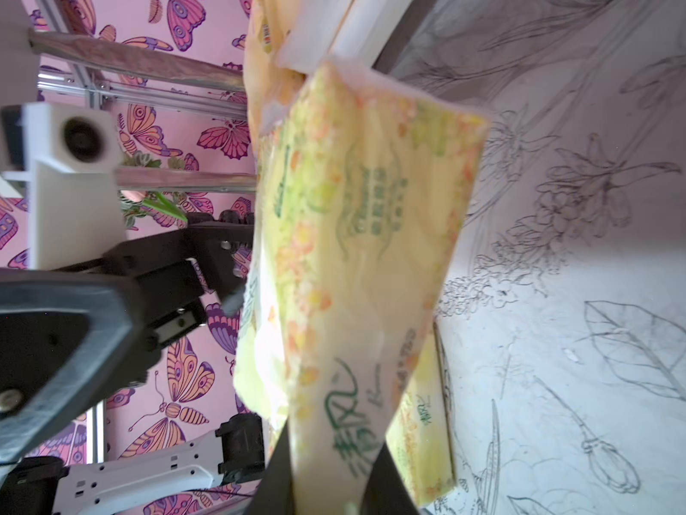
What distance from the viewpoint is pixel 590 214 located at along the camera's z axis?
15.3 cm

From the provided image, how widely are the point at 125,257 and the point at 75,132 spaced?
62mm

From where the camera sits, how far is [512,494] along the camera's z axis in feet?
0.646

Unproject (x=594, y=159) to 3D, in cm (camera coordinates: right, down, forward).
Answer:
(12.5, -4.6, 15.0)

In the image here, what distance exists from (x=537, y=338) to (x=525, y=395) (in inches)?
1.40

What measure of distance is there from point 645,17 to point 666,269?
0.103 meters

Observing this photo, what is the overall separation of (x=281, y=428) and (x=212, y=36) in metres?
0.805

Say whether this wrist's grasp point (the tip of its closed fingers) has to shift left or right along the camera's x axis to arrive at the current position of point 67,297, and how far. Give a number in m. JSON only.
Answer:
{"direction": "left", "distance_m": 0.080}

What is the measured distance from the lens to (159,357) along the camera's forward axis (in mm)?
160

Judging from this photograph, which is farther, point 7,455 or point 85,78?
point 85,78

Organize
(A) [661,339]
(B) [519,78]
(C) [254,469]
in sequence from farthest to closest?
(C) [254,469] → (B) [519,78] → (A) [661,339]

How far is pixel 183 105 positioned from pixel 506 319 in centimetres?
94.1

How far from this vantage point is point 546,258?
0.563 feet

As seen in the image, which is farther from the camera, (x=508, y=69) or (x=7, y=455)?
(x=508, y=69)

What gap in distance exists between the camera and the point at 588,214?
15.4 centimetres

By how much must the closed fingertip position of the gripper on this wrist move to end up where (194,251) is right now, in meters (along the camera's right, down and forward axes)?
(-0.097, -0.053, 0.095)

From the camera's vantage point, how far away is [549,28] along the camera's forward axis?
0.163 m

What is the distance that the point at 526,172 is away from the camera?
0.178 meters

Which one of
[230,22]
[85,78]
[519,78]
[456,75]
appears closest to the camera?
[519,78]

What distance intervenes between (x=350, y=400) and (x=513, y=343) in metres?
0.169

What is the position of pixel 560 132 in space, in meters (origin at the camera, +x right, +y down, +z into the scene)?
(0.118, -0.063, 0.162)

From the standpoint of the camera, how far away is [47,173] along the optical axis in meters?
0.131

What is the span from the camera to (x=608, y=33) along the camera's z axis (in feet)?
0.468

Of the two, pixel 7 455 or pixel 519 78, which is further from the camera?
pixel 519 78

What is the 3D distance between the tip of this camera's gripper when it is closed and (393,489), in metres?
0.037

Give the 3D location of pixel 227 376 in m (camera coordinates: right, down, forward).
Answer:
(-0.321, 0.303, 0.783)

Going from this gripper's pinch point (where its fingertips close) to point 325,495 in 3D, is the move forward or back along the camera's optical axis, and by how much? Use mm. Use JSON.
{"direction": "back", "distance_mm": 33}
